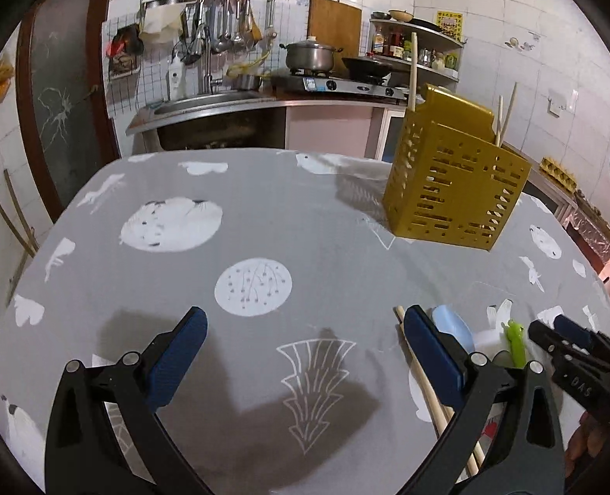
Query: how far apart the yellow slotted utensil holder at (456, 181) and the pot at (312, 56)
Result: 109.7 cm.
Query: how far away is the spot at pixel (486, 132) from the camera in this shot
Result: 21.8 cm.
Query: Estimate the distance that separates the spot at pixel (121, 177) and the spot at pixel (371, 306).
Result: 39.1 cm.
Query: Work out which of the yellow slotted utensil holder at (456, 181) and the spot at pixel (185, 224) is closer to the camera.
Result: The yellow slotted utensil holder at (456, 181).
